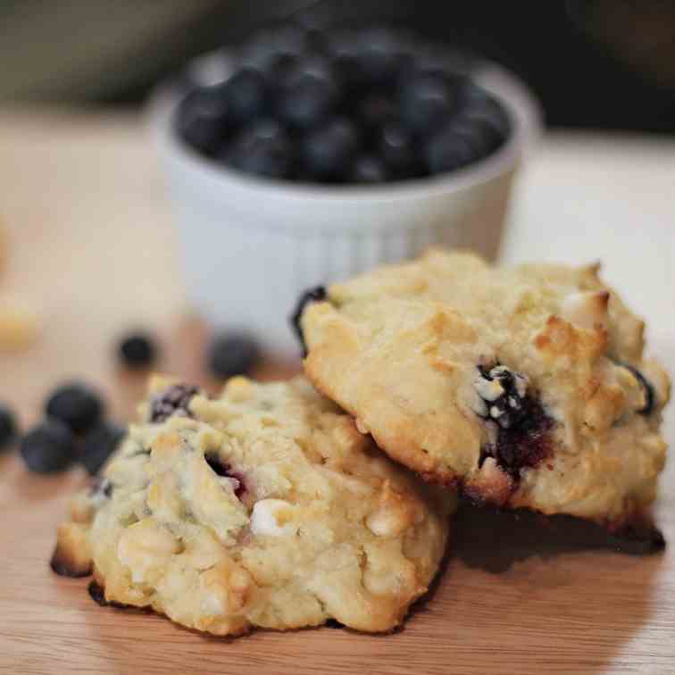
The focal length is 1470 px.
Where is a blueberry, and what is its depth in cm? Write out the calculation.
Pixel: (512, 420)
Opposite edges: (495, 365), (528, 466)
Size in the image = sqrt((528 - 495)^2 + (466 - 365)^2) = 106 px
Real size ≈ 1.9 cm
Depth = focal length * real size / size in the image = 1470 * 1.9 / 106 = 26.3 cm
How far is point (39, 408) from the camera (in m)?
0.35
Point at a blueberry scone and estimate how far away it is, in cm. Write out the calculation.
Pixel: (255, 513)
Opposite edges: (73, 499), (445, 531)
Size in the image = sqrt((445 - 73)^2 + (531 - 499)^2) = 373 px
Real size ≈ 6.7 cm
Depth = focal length * real size / size in the image = 1470 * 6.7 / 373 = 26.4 cm
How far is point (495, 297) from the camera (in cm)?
28.3
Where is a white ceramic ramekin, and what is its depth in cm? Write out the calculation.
Pixel: (323, 222)
Opposite edges: (184, 252), (511, 179)
Size in the image = sqrt((511 - 184)^2 + (252 - 179)^2) = 335 px
Real size ≈ 8.4 cm
Depth = focal length * real size / size in the image = 1470 * 8.4 / 335 = 36.9 cm
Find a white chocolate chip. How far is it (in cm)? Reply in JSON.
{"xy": [145, 548], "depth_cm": 26.1}
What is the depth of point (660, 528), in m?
0.29
